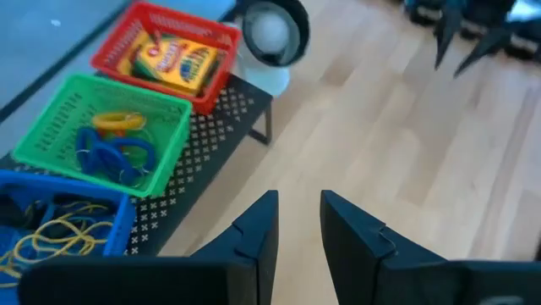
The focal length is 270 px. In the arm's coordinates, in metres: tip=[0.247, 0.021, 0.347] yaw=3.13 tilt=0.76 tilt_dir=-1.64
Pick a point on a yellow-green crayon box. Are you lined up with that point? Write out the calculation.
Yellow-green crayon box: pixel (172, 62)
Where the gripper would land if lowered straight down: (269, 256)
Gap right in the picture ≈ -0.132 m
Gap up in the picture ≈ 0.225 m
Picture right, in the arm's axes = (cos(yaw), sin(yaw)) = (cos(3.13), sin(3.13)) = (-1.000, 0.012)
Picture up, in the arm's axes = (-sin(yaw), cos(yaw)) = (-0.012, -1.000)
Move = gap right × picture right + gap up × picture up = -0.132 × (-1.000, 0.012) + 0.225 × (-0.012, -1.000) = (0.129, -0.227) m
Target = tip + move = (0.247, 0.021) + (0.129, -0.227) = (0.376, -0.206) m
Distance to move = √(0.129² + (-0.227)²) = 0.261 m
Lined up (within 0.02 m)? 0.261 ≥ 0.02, so no
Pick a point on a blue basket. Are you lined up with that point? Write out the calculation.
Blue basket: pixel (51, 221)
Where the gripper would land if lowered straight down: (269, 256)
Gap right in the picture ≈ -0.245 m
Gap up in the picture ≈ 0.026 m
Picture right, in the arm's axes = (cos(yaw), sin(yaw)) = (cos(3.13), sin(3.13)) = (-1.000, 0.012)
Picture up, in the arm's axes = (-sin(yaw), cos(yaw)) = (-0.012, -1.000)
Move = gap right × picture right + gap up × picture up = -0.245 × (-1.000, 0.012) + 0.026 × (-0.012, -1.000) = (0.245, -0.029) m
Target = tip + move = (0.247, 0.021) + (0.245, -0.029) = (0.492, -0.008) m
Distance to move = √(0.245² + (-0.029)²) = 0.247 m
Lined up (within 0.02 m)? 0.247 ≥ 0.02, so no
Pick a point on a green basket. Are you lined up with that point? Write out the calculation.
Green basket: pixel (102, 135)
Where the gripper would land if lowered straight down: (269, 256)
Gap right in the picture ≈ -0.206 m
Gap up in the picture ≈ 0.127 m
Picture right, in the arm's axes = (cos(yaw), sin(yaw)) = (cos(3.13), sin(3.13)) = (-1.000, 0.012)
Picture up, in the arm's axes = (-sin(yaw), cos(yaw)) = (-0.012, -1.000)
Move = gap right × picture right + gap up × picture up = -0.206 × (-1.000, 0.012) + 0.127 × (-0.012, -1.000) = (0.204, -0.129) m
Target = tip + move = (0.247, 0.021) + (0.204, -0.129) = (0.451, -0.108) m
Distance to move = √(0.204² + (-0.129)²) = 0.241 m
Lined up (within 0.02 m)? 0.241 ≥ 0.02, so no
